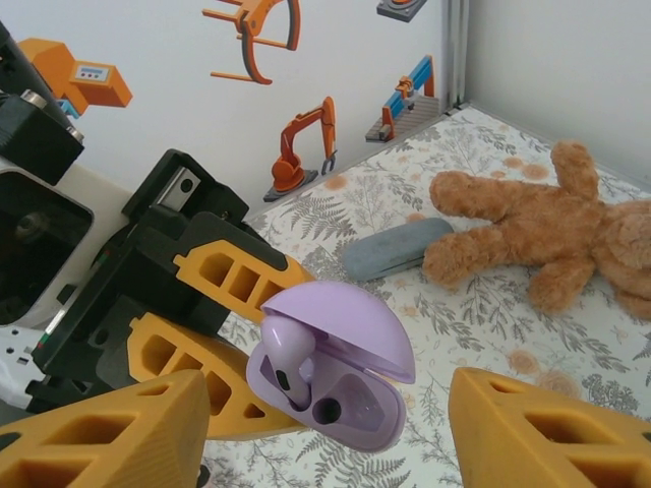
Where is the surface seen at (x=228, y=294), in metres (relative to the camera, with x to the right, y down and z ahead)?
(-0.033, 0.017, 0.134)

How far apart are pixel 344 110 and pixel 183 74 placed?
304 millimetres

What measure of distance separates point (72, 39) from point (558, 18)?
0.71 meters

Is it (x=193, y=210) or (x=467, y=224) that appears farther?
(x=467, y=224)

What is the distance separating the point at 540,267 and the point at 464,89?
0.50 meters

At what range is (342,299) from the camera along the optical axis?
107mm

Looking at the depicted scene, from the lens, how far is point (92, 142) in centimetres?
58.8

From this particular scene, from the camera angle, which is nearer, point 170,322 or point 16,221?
point 16,221

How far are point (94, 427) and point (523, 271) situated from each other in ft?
1.78

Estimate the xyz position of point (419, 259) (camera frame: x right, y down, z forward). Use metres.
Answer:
(0.128, 0.023, 0.552)

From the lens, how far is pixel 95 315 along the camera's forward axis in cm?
14.3

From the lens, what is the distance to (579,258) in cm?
46.9

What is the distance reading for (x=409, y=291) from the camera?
543 mm

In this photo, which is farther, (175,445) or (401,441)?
(401,441)

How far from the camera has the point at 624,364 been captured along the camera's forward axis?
1.387ft

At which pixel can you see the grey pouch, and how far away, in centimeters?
[398,246], 55.1 centimeters

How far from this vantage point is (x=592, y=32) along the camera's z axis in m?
0.59

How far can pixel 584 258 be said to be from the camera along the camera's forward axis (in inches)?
18.39
